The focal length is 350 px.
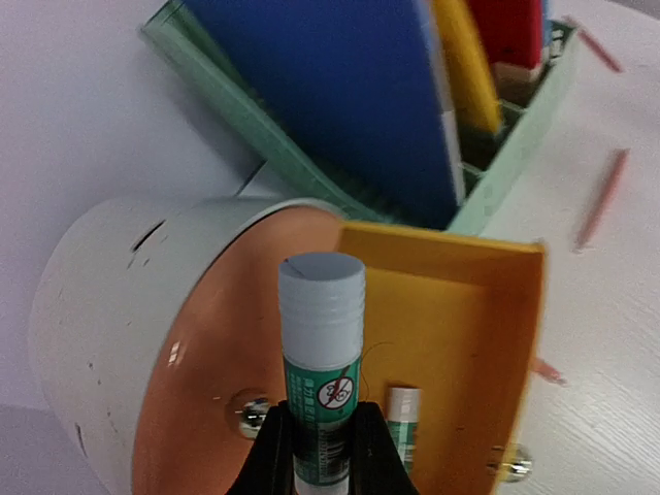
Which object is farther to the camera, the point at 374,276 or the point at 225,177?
the point at 225,177

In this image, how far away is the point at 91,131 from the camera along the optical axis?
33.3 centimetres

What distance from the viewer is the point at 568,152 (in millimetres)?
315

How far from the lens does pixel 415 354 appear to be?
0.727 feet

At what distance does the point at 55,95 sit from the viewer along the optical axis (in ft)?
0.92

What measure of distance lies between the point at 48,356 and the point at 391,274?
23.6 cm

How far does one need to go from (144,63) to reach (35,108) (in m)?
0.14

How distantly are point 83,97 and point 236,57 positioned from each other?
0.19 meters

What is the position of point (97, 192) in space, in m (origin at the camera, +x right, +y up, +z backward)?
(-0.276, 0.061, -0.373)

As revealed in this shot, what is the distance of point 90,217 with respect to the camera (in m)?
0.21

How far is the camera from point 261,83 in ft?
1.01

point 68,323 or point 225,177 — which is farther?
point 225,177

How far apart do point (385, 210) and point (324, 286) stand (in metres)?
0.32

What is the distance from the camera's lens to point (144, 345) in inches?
4.63

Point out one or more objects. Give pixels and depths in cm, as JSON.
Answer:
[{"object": "green-and-white glue stick", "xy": [322, 351], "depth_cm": 7.5}]

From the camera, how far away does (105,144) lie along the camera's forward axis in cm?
35.3

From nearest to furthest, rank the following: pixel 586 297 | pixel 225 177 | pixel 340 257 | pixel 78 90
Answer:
pixel 340 257
pixel 586 297
pixel 78 90
pixel 225 177

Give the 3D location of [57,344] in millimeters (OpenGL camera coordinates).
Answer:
(-149, -59, -155)
